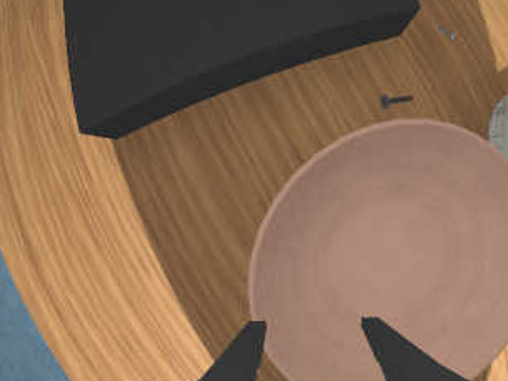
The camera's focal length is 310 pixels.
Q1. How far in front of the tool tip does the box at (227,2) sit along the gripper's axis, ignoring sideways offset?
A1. 3.8 cm.

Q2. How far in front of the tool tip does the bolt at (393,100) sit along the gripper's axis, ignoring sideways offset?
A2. 7.7 cm.

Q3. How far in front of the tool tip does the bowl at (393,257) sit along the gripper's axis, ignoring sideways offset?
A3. 7.8 cm.

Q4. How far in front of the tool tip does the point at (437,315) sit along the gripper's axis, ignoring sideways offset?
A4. 6.7 cm.

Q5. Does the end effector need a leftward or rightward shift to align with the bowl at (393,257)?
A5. Right.

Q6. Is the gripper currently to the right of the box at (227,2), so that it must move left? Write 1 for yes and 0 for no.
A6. 1

